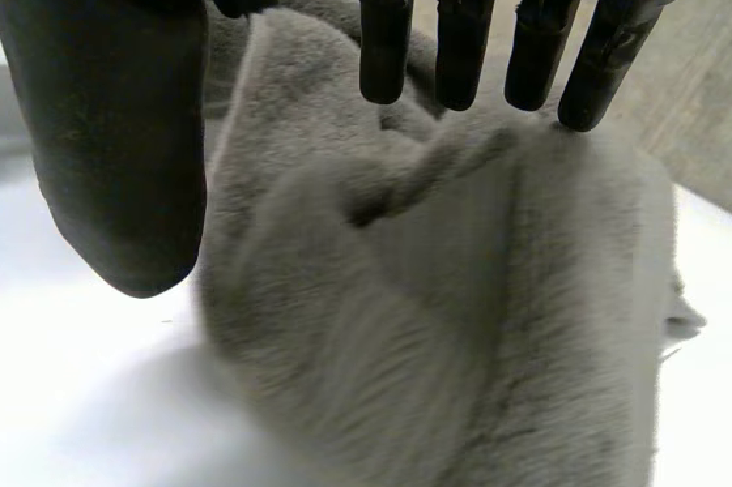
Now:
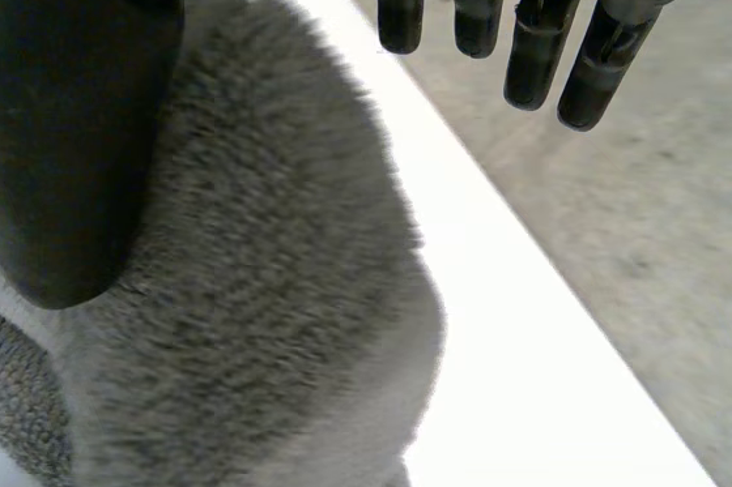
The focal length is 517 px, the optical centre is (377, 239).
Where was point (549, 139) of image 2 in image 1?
[708, 109]
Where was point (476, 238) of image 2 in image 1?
[702, 234]
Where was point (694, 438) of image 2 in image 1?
out of view
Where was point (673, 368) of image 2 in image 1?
out of view
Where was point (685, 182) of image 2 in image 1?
out of view
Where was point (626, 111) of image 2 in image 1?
out of view
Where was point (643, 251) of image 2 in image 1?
out of view
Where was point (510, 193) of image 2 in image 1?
[685, 177]
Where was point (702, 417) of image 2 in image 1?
out of view
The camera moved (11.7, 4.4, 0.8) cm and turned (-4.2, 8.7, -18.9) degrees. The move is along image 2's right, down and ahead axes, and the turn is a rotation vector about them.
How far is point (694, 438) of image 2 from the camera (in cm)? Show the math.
Match in image 1: out of view, so can't triangulate
Depth ≈ 52.4 cm
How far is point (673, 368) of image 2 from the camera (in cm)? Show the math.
Match in image 1: out of view, so can't triangulate
Depth ≈ 53.4 cm
